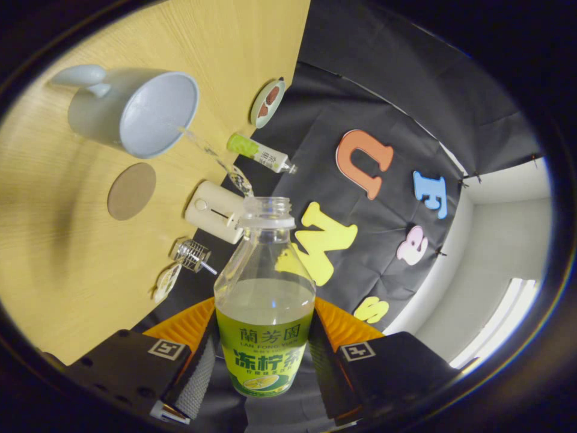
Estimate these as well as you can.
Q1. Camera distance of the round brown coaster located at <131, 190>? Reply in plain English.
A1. 254 mm from the camera.

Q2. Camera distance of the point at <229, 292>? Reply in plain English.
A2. 95 mm from the camera.

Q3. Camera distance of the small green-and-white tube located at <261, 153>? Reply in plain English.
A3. 478 mm from the camera.

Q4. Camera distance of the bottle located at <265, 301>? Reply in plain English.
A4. 91 mm from the camera.

